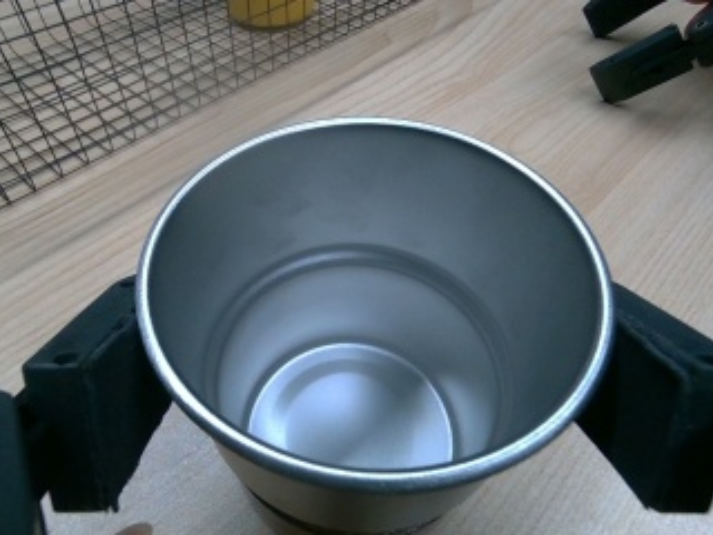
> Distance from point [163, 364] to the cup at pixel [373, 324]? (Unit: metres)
About 0.081 metres apart.
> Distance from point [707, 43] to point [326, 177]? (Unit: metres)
About 0.234 metres apart.
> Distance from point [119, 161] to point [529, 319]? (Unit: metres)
About 0.206 metres apart.
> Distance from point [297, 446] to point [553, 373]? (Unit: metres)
About 0.068 metres apart.
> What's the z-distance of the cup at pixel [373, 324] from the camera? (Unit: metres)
Somewhere near 0.135 metres.
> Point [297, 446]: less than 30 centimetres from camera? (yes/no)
Yes
